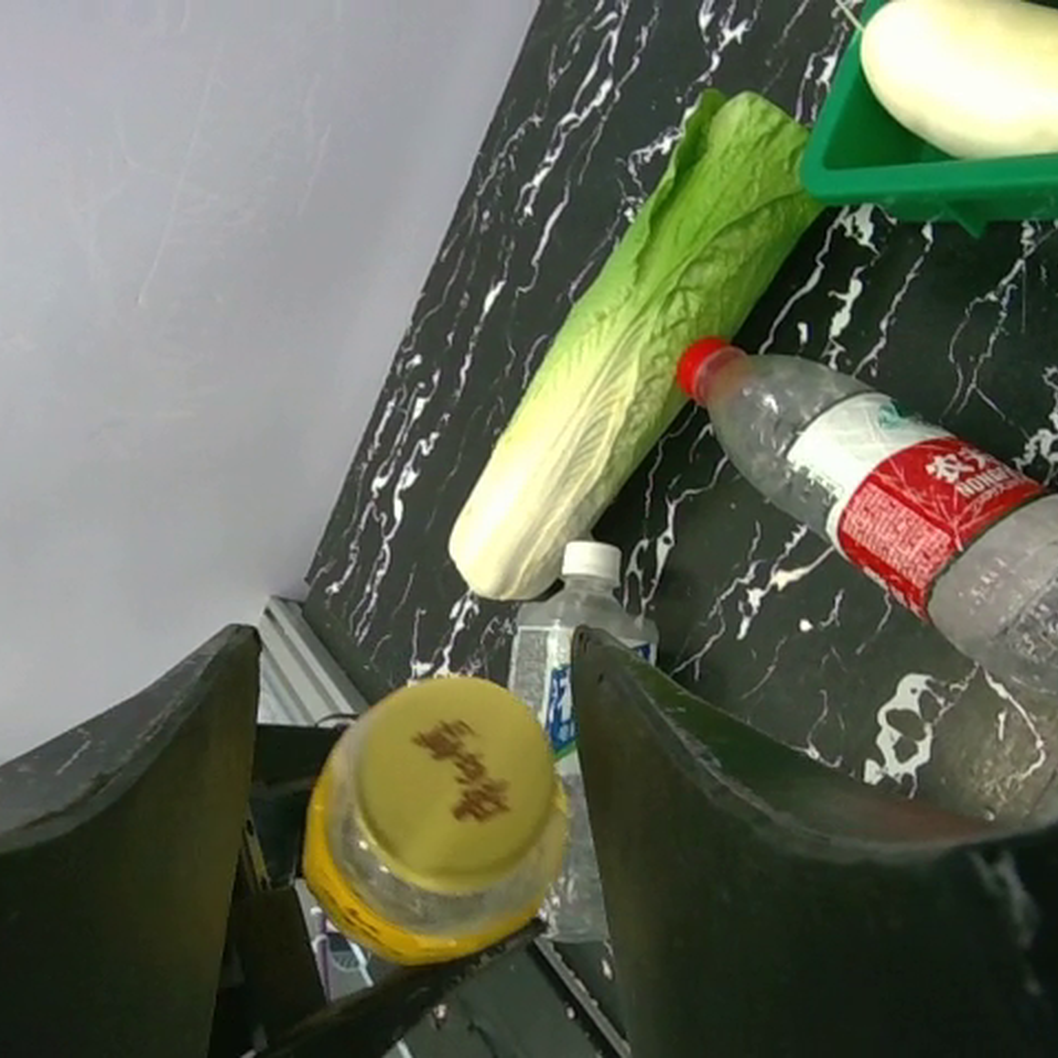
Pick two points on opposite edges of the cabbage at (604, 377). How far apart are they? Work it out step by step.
Physical size ≈ 29.1 cm
Endpoints: (464, 581), (787, 115)
Apparent size = √((787 − 464)² + (581 − 115)²) = 567 px
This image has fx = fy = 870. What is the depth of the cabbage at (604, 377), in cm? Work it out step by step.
Distance = focal length × physical size ÷ apparent size = 870 × 29.1 ÷ 567 = 44.7 cm
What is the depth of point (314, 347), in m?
0.782
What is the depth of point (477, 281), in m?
0.694
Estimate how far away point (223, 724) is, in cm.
11.9
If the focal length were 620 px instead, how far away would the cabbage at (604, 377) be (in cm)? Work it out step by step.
Distance = focal length × physical size ÷ apparent size = 620 × 29.1 ÷ 567 = 31.8 cm
